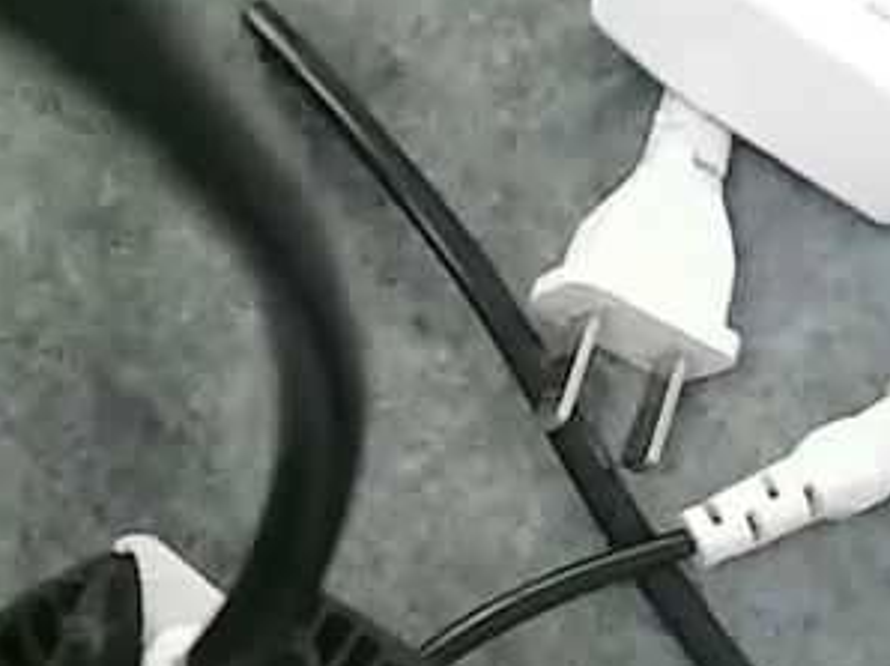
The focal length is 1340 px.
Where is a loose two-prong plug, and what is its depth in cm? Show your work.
Position in the image: (643, 294)
Edges: (577, 233), (738, 346)
Size in the image = √((738 - 577)² + (346 - 233)²) = 197 px
Actual size ≈ 2.3 cm
Distance from the camera = focal length · actual size / size in the image = 1340 · 2.3 / 197 = 15.6 cm
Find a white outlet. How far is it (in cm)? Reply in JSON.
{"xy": [807, 7], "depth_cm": 15.2}
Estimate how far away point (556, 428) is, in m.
0.167
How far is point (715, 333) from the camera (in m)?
0.160
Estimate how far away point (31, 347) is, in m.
0.170
